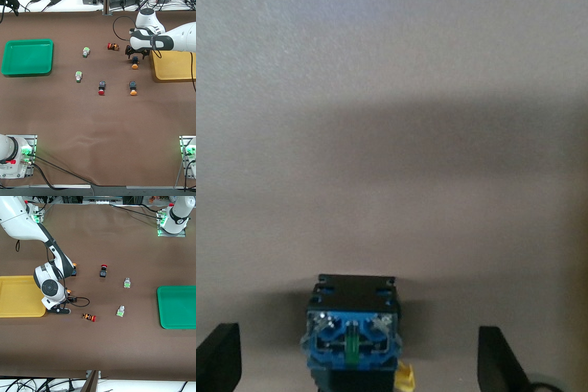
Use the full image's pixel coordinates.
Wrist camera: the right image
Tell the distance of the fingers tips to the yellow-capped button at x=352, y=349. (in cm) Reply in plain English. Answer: The straight-line distance between the gripper tips and the yellow-capped button at x=352, y=349 is 2 cm.
